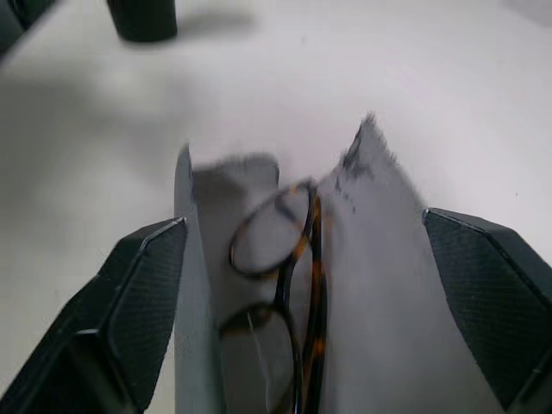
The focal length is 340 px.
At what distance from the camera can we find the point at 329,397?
0.122 m

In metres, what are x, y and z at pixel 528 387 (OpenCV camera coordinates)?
(0.048, 0.034, 0.062)

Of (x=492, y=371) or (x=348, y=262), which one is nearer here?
(x=492, y=371)

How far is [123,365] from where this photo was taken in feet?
0.199

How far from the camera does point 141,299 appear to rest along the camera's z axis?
67 millimetres

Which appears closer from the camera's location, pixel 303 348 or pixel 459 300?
pixel 459 300

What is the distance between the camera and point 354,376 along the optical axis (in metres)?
0.126

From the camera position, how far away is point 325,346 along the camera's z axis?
13.5cm

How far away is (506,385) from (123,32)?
1.255 ft

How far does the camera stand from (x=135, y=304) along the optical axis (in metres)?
0.065

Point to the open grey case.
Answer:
(370, 260)

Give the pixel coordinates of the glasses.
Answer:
(288, 294)

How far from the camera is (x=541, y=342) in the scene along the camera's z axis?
0.193 feet

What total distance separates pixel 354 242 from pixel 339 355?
0.195ft

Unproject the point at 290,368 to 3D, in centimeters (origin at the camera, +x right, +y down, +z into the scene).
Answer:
(0.7, 6.4, 13.0)

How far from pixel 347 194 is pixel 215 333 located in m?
0.106

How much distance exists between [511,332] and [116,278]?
0.253ft

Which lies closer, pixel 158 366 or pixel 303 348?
pixel 158 366

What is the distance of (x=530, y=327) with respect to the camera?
6.1 cm
